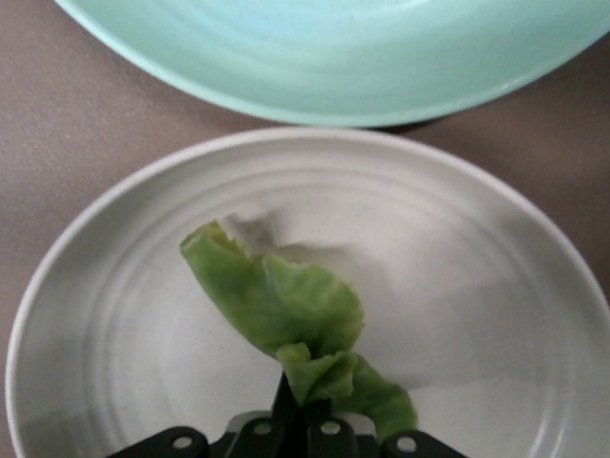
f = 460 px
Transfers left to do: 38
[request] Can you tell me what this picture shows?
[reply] A black gripper is at a piece of crumpled green lettuce over an off-white plate, with part of a mint-green plate behind it on a brownish-grey surface.
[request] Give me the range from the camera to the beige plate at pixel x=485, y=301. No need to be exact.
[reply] 15cm
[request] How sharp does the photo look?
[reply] It looks rather soft and slightly grainy, without crisp detail.
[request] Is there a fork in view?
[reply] No, there is no fork to be seen.
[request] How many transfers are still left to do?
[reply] 38 transfers
